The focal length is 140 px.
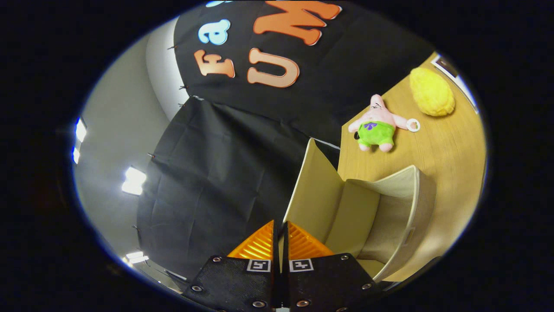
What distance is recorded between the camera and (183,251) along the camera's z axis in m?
0.601

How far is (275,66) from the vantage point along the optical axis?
1.957ft

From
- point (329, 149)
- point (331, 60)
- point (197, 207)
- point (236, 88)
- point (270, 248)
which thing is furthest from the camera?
point (329, 149)

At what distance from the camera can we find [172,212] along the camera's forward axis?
0.688 meters

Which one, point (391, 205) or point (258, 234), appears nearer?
point (258, 234)

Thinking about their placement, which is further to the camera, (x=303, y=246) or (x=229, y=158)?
(x=229, y=158)

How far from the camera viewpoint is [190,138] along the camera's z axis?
898 mm

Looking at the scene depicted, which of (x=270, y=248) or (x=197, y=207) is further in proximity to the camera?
(x=197, y=207)

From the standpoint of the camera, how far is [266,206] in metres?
0.815

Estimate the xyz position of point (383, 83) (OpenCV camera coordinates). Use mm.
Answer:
(492, -434, 441)

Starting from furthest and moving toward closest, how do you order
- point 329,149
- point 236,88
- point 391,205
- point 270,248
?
point 329,149, point 236,88, point 391,205, point 270,248

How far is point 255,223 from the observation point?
76.7 centimetres

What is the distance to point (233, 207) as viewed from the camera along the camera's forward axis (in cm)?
78.0

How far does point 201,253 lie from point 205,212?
1.165 ft

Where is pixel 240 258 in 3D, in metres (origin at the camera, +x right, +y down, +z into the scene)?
(-0.025, 0.068, 0.065)

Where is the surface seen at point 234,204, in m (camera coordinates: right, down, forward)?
(-0.281, 0.294, 0.787)

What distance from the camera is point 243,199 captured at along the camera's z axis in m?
0.805

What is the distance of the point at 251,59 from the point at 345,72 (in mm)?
507

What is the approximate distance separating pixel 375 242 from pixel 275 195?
25.84 inches

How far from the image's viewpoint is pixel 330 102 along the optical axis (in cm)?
72.5

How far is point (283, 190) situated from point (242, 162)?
1.064 ft

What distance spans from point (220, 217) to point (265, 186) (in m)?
0.365

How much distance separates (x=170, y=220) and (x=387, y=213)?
1.141 meters
